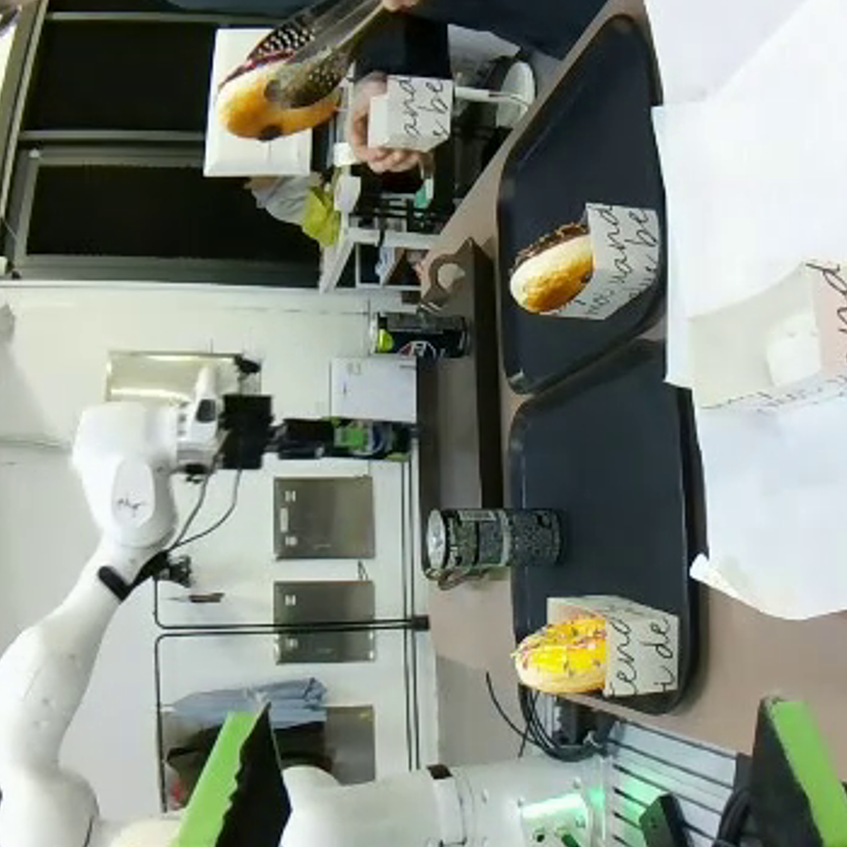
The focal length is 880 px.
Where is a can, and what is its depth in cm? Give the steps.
Position in the image: (410, 335)
Edge pixels: (371, 335), (468, 335)
Size in pixels = 468 - 371 = 97 px
Physical size ~ 11.5 cm
Distance from the camera = focal length * physical size / size in pixels = 880 * 11.5 / 97 = 104.3 cm
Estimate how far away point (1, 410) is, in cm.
333.3
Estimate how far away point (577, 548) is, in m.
0.746
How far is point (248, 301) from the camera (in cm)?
363.7
